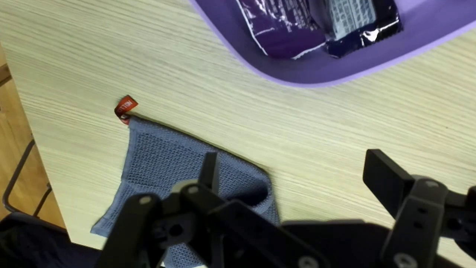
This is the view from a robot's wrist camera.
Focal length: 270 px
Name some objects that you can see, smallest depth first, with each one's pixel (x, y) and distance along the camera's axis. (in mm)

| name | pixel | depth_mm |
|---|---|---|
| purple plastic container | [427, 24] | 159 |
| dark blue snack package | [349, 26] | 174 |
| purple snack package | [284, 29] | 175 |
| blue-gray cloth | [158, 157] | 316 |
| black metal chair | [5, 200] | 1299 |

